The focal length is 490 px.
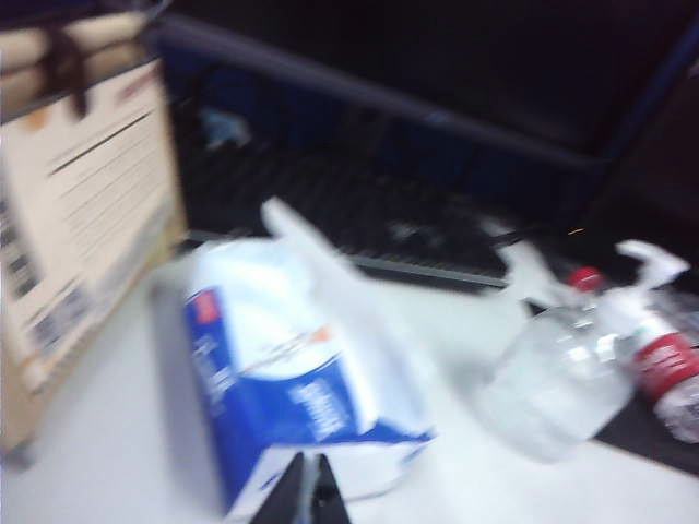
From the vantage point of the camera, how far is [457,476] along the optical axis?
320 millimetres

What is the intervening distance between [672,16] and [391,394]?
0.581 meters

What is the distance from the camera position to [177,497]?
23.5 centimetres

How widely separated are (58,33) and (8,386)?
5.74 inches

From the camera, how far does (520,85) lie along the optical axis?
1.737 feet

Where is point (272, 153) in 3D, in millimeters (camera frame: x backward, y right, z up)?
(-489, -85, 109)

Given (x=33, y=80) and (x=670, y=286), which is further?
(x=670, y=286)

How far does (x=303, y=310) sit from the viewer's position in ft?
0.874

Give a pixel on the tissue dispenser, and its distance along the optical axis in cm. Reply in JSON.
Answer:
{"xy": [296, 382], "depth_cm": 23.7}

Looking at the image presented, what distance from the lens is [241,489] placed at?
0.219 metres

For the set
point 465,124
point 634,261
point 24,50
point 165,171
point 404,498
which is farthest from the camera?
point 634,261

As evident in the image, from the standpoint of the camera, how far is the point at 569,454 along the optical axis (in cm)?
38.9

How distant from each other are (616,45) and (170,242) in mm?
519

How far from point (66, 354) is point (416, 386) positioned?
17.0cm

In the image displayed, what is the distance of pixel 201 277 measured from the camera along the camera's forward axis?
0.883 feet

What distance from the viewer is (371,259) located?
17.84 inches

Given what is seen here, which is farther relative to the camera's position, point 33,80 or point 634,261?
point 634,261

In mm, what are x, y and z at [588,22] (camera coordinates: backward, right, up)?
(-513, 236, 248)
